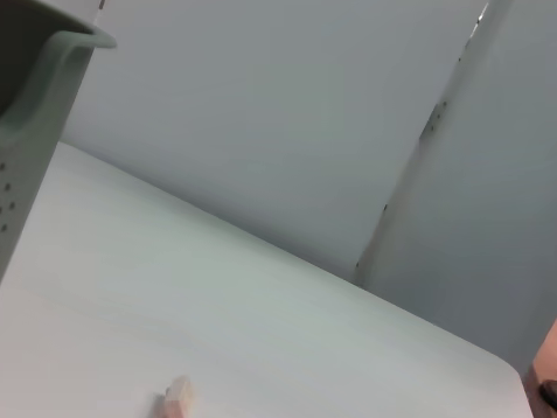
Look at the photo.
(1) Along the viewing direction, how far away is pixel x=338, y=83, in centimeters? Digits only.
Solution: 80.7
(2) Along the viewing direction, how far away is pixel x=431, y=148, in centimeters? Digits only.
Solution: 81.4
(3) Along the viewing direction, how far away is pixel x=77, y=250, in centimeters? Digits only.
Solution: 57.7
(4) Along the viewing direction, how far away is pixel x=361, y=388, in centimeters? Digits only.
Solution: 56.5
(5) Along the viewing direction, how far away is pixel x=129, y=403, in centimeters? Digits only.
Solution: 40.9
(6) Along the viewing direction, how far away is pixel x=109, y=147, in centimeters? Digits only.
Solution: 85.3
